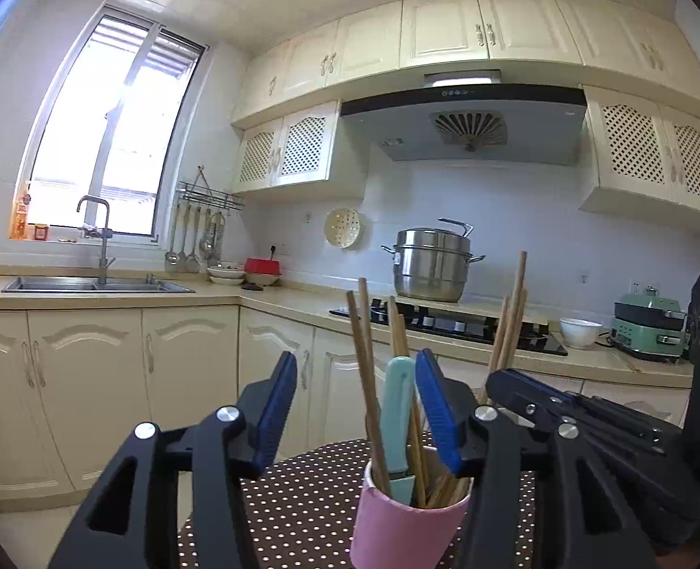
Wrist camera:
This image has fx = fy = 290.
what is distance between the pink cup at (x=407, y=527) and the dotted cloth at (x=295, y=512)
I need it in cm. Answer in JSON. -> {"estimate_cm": 14.7}
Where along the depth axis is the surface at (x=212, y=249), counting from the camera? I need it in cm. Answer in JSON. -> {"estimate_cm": 155.3}
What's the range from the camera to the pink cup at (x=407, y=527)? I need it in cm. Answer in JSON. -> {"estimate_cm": 13.1}
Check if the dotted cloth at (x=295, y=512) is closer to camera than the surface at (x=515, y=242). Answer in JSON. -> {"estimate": true}
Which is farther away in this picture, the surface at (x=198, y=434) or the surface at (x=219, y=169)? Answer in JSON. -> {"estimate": "surface at (x=219, y=169)"}
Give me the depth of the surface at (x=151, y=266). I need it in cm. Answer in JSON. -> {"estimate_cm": 124.9}
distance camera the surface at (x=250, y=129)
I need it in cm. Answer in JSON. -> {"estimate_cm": 156.0}
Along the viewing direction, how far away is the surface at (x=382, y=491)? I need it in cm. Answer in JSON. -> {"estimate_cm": 16.1}
